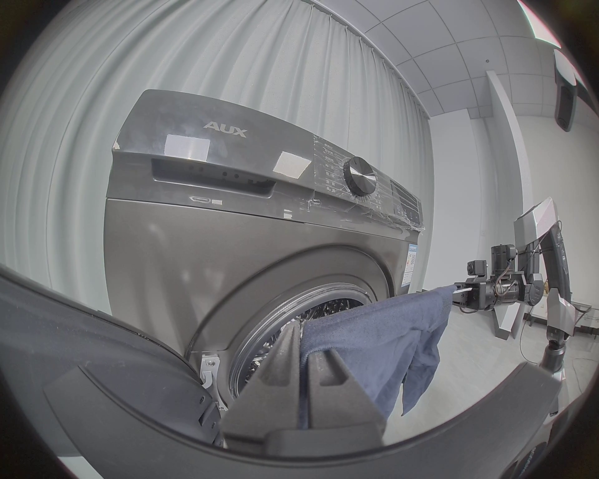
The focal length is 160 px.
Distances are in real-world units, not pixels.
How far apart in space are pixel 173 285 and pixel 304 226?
156 millimetres

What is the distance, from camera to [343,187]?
0.210 m

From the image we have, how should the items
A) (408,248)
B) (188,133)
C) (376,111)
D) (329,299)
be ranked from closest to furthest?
(188,133)
(329,299)
(408,248)
(376,111)

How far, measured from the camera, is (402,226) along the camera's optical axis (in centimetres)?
31.3

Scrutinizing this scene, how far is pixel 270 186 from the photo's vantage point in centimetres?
16.4

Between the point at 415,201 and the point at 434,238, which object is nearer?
the point at 415,201

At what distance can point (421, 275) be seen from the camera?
1942mm

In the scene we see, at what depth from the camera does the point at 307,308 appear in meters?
0.219

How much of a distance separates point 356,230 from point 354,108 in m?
1.194

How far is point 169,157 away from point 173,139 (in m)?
0.019

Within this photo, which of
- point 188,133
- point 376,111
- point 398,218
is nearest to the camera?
point 188,133

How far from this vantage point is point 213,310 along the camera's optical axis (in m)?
0.154

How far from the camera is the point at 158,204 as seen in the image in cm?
11.6

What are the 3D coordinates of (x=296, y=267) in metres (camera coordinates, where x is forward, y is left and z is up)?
(0.208, 0.004, -0.038)

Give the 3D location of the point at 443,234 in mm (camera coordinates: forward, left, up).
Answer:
(1879, -2105, 59)

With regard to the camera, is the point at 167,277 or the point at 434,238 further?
the point at 434,238

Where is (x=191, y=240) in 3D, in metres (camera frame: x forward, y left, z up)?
(0.136, 0.102, -0.002)

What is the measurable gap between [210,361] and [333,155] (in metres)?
0.322

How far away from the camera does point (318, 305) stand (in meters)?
0.234

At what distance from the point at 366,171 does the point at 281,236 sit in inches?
6.36

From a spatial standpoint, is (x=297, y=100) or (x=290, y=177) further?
(x=297, y=100)

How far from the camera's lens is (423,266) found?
1933 mm

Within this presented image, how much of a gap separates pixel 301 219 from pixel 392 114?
187.5 centimetres
